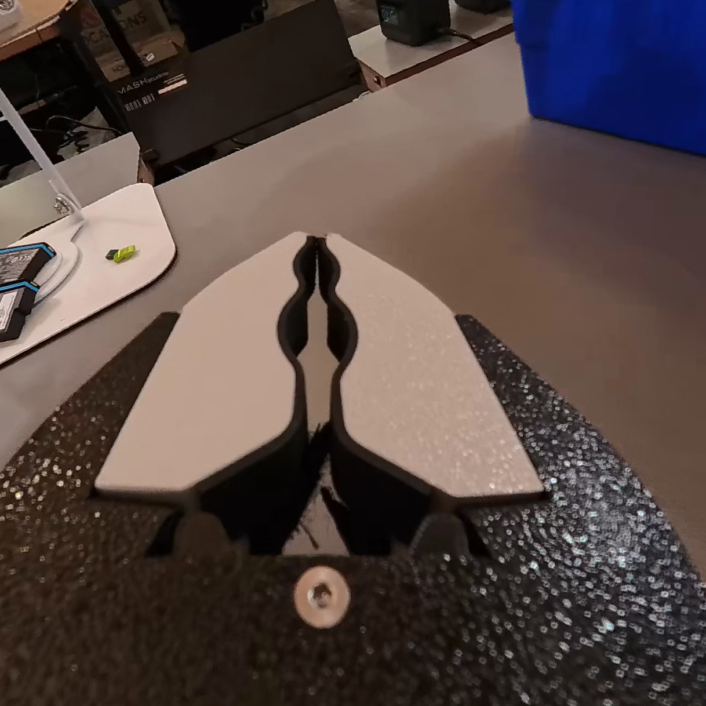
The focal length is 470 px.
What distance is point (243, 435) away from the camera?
73mm

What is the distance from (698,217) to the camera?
0.719ft

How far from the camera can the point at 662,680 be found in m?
0.053

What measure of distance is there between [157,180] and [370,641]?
0.528 m

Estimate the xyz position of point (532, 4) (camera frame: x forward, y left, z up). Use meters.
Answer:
(0.241, -0.101, 0.197)

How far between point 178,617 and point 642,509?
59 mm

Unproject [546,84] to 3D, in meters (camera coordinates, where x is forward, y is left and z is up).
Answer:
(0.275, -0.120, 0.168)

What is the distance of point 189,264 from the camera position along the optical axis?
0.996 ft

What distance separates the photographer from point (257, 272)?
0.345 feet

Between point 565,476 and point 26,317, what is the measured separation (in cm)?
35.0

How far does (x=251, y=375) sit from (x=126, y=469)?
0.079 feet

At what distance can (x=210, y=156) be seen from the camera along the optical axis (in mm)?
472

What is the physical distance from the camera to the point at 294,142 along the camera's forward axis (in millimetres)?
373

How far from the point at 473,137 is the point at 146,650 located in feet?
1.084

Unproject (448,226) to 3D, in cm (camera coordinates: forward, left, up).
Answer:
(26.0, -5.3, 7.4)

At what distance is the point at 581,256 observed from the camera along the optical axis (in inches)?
8.80

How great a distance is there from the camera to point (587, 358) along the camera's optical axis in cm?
19.3
